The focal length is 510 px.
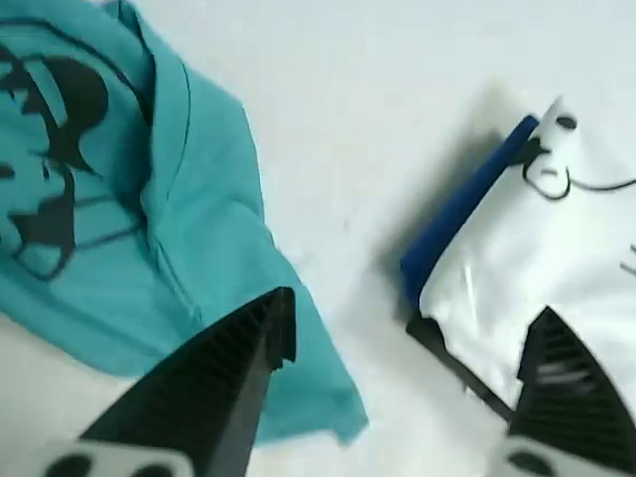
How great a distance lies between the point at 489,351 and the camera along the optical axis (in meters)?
0.26

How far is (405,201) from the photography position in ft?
1.00

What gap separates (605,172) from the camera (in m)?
0.27

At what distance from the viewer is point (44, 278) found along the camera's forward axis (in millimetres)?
249

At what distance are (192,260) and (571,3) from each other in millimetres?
303

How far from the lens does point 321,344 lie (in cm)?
28.4

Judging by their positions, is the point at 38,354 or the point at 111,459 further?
the point at 38,354

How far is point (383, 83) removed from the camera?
1.020 feet

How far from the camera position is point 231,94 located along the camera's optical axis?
0.954 ft

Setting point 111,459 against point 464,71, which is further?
point 464,71

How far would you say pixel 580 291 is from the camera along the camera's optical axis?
0.26 meters

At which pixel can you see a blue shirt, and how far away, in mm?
(459, 216), 289 mm

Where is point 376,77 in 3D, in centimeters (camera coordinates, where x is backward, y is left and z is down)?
(-31.0, -3.6, -9.9)

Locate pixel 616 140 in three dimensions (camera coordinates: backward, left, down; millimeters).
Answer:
(-339, -197, -65)

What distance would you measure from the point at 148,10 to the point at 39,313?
177mm

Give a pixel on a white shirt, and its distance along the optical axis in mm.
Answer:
(565, 245), 257 mm

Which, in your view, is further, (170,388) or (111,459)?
(170,388)

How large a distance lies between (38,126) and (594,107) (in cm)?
33.6

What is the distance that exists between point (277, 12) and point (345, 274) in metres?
0.16
